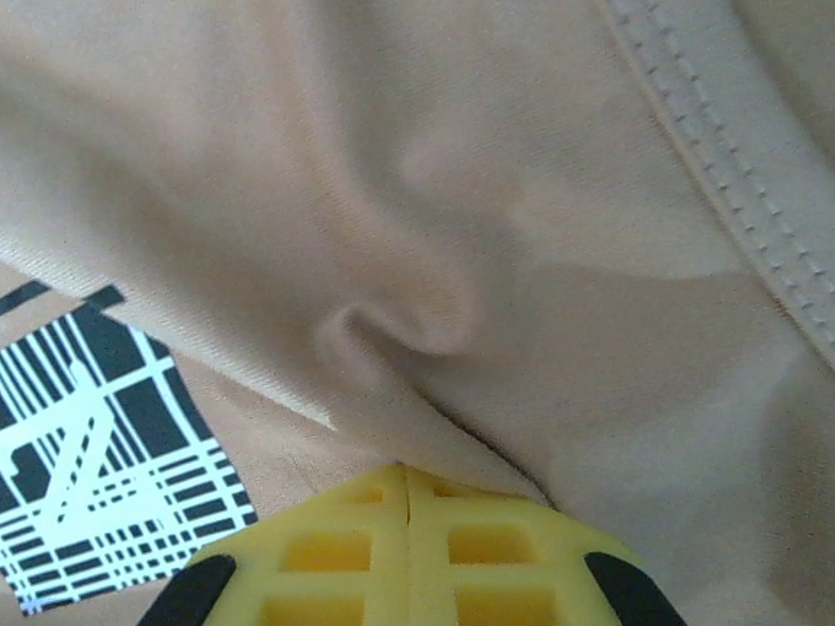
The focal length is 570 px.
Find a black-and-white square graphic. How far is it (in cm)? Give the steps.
Pixel: (87, 470)
Endpoints: (16, 343), (148, 580)
Size in the image = √((148 - 16)² + (580 - 343)²) = 271 px
Physical size ≈ 5.3 cm
Distance = focal length · physical size / size in the image = 570 · 5.3 / 271 = 11.1 cm
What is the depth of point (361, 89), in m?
0.075
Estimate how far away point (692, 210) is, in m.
0.070
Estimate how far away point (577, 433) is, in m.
0.082
